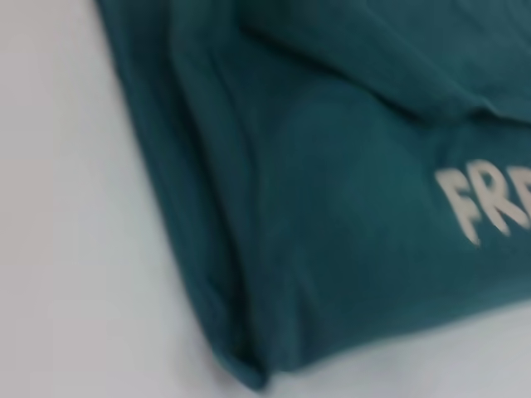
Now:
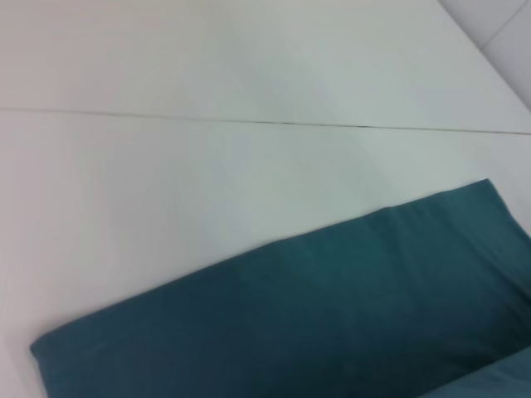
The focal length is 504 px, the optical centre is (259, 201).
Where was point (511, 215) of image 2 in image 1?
out of view
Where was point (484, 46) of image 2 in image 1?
out of view
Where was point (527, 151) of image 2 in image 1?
out of view
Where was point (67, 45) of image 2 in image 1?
out of view
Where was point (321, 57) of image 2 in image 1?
out of view
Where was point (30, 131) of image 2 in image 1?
out of view
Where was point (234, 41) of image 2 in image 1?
out of view
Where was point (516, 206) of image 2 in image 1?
out of view
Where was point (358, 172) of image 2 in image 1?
out of view
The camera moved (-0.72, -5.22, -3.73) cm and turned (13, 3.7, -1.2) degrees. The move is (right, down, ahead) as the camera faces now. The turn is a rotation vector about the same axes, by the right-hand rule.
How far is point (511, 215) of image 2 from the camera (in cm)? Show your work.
Same point in image 1: out of view, so can't triangulate
Depth by eye ≈ 58.5 cm
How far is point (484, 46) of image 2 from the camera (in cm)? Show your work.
Same point in image 1: out of view, so can't triangulate
Depth by eye ≈ 92.3 cm
